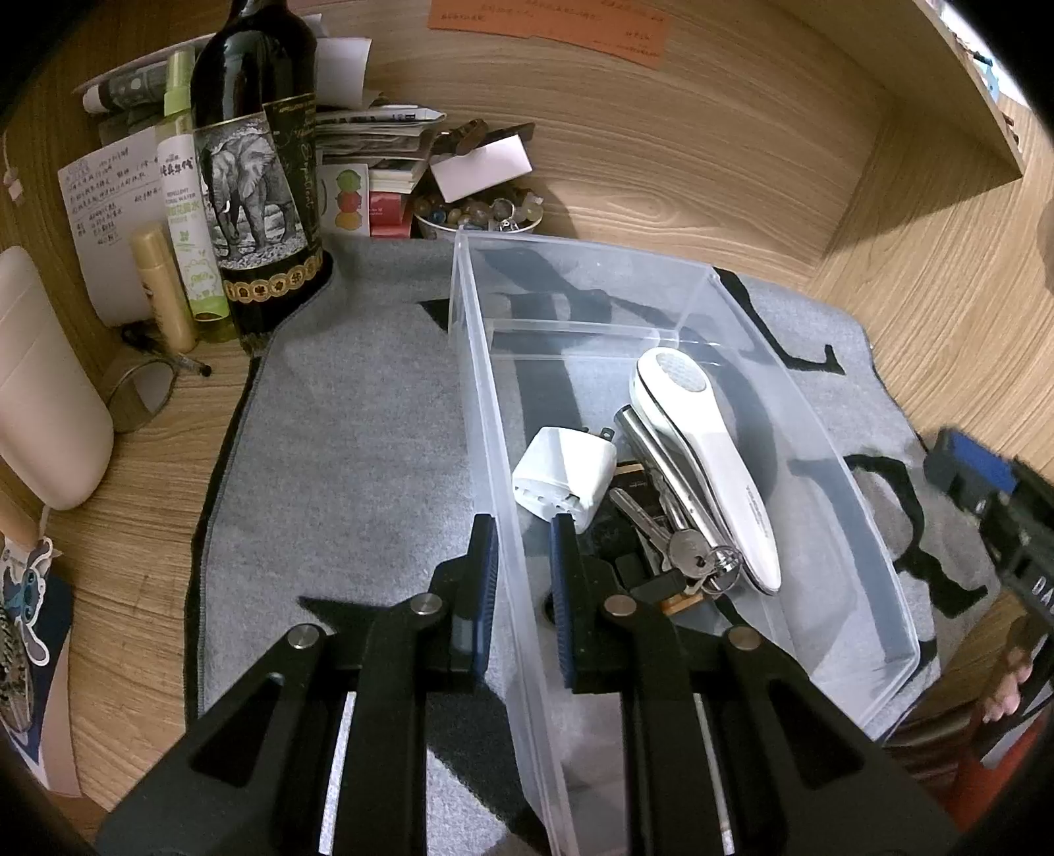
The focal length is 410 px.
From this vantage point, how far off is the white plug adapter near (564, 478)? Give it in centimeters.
Approximately 15.8 centimeters.
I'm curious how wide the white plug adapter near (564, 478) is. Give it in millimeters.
Approximately 37 millimeters.
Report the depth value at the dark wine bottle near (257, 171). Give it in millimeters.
Approximately 133 millimeters.
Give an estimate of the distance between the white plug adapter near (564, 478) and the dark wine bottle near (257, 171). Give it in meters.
Approximately 0.205 meters.
